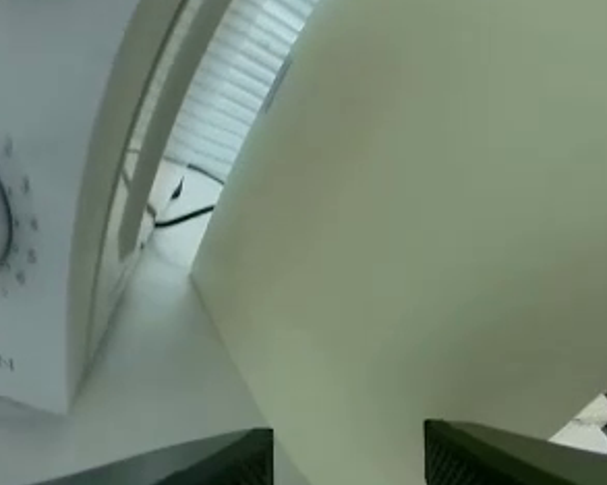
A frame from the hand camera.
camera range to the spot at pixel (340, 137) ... 6.1 inches
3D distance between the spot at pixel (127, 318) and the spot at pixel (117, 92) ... 6.5 inches
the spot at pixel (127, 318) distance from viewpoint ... 7.6 inches
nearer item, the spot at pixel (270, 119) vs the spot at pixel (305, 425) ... the spot at pixel (305, 425)
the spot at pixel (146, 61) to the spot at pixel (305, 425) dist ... 7.1 inches
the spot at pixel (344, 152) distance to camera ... 6.0 inches
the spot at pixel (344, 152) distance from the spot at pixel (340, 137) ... 0.3 inches
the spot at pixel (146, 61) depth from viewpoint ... 3.1 inches
